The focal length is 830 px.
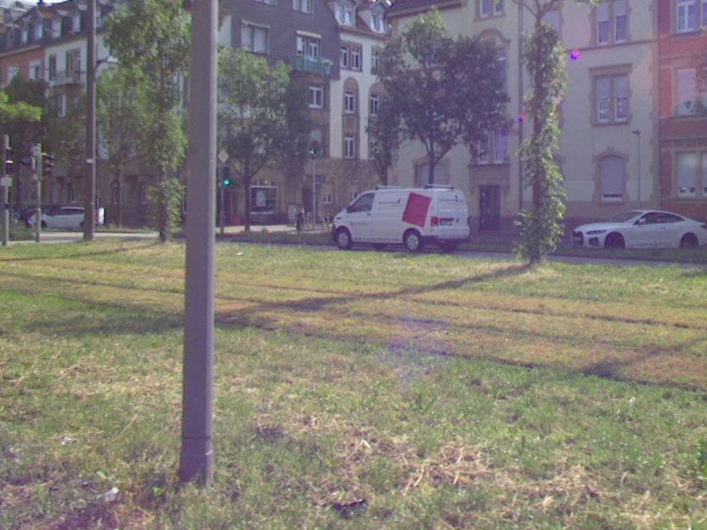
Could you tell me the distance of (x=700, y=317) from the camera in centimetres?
984

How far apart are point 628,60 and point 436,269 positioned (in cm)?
2404

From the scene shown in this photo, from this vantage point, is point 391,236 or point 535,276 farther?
point 391,236

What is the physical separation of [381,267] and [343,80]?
50317mm

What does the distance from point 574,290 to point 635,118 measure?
1015 inches

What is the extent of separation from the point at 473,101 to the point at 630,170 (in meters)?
9.32

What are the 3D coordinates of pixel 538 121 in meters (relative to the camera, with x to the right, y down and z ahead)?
(3.59, -2.69, 15.66)

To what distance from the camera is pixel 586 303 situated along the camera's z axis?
1136 cm

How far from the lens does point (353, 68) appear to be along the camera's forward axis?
66470 millimetres

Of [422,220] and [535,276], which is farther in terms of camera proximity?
[422,220]

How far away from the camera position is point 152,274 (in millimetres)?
17392

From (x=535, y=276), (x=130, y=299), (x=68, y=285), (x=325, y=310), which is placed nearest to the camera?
(x=325, y=310)

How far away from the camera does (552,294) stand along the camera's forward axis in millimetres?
12636

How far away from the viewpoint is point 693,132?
33.9 m

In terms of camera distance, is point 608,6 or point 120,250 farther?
point 608,6

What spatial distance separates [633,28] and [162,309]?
30.3m

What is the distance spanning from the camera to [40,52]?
76.4 meters

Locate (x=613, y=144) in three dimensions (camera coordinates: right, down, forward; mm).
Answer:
(11926, -5301, 36716)

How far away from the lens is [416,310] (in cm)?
1096

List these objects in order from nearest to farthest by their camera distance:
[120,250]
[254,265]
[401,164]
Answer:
1. [254,265]
2. [120,250]
3. [401,164]

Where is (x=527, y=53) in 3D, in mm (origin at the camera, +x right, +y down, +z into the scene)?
(3355, -3917, 15431)

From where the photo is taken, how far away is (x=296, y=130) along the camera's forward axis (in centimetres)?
4111

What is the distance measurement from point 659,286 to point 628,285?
1.60ft
